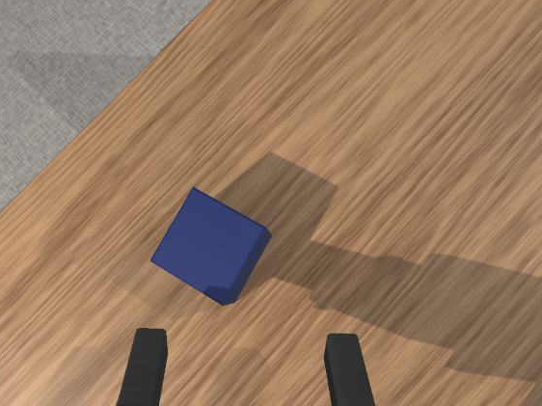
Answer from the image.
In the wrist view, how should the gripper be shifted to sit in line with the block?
0.012 m left, 0.014 m up
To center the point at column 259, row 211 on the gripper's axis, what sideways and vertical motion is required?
0.005 m right, 0.007 m up
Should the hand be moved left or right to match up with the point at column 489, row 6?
right
